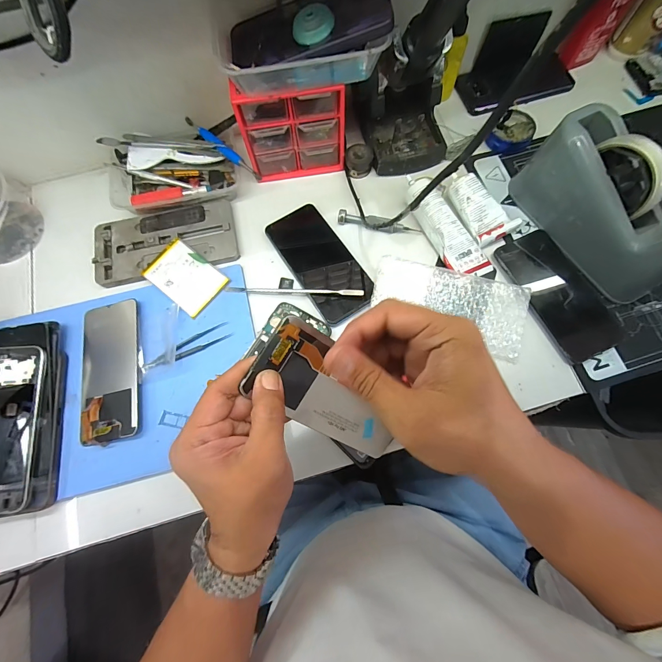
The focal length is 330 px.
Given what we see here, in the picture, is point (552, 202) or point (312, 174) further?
point (312, 174)

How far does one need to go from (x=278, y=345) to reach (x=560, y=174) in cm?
38.5

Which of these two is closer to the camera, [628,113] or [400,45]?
[400,45]

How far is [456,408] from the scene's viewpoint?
169 millimetres

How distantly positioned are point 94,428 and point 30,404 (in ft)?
0.233

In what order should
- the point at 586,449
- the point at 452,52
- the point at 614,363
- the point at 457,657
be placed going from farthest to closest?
the point at 586,449, the point at 452,52, the point at 614,363, the point at 457,657

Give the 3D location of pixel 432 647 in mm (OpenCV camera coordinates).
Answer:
(66, 206, 212)

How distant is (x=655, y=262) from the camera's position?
1.091 feet

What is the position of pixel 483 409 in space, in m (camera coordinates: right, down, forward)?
(0.080, 0.041, 0.170)

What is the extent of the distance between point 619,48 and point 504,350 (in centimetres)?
52.5

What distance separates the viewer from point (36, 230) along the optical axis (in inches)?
17.49

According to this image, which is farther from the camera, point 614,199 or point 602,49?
point 602,49

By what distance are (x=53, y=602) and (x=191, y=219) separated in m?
1.207

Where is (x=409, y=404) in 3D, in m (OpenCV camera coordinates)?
(0.042, 0.039, 0.172)

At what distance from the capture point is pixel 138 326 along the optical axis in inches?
15.05

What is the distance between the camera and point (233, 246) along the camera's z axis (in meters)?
0.419

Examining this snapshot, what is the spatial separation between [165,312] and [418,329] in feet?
1.043

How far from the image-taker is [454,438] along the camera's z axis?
168mm

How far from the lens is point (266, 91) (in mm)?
343

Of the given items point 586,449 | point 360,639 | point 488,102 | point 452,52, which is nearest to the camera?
point 360,639

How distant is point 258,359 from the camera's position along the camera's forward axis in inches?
9.38

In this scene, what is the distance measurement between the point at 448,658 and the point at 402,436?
0.506ft

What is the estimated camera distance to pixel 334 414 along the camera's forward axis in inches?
10.87
